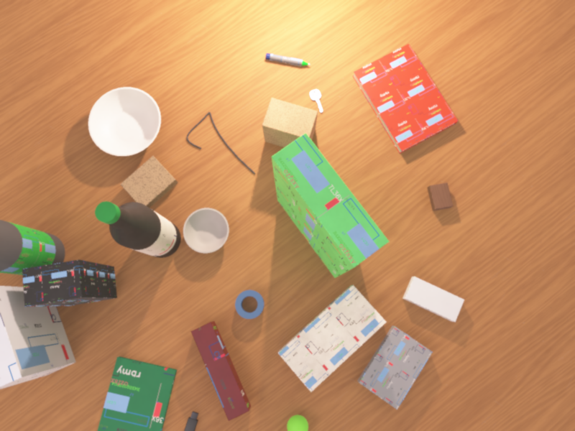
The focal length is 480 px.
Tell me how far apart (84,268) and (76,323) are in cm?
18.7

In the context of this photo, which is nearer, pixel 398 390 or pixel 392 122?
pixel 398 390

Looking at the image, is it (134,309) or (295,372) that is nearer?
(295,372)

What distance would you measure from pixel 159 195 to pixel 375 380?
55.3 cm

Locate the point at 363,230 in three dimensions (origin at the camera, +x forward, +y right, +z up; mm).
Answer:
(666, 105, -21)

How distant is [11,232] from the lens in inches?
31.22

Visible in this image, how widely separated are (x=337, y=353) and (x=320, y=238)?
24.8 cm

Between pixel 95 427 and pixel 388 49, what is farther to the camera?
pixel 388 49

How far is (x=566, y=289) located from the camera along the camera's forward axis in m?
0.948

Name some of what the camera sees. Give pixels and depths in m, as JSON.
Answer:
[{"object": "box", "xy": [433, 299], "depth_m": 0.927}]

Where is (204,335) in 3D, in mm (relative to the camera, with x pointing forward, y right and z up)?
(895, -155, -223)

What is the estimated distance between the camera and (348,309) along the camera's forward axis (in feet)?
2.973

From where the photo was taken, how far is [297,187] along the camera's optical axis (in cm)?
67.8

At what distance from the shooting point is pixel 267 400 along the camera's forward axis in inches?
36.08

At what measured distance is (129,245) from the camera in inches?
30.60

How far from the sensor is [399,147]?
38.67 inches

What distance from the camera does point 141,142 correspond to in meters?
1.002

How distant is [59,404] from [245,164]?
0.589 m
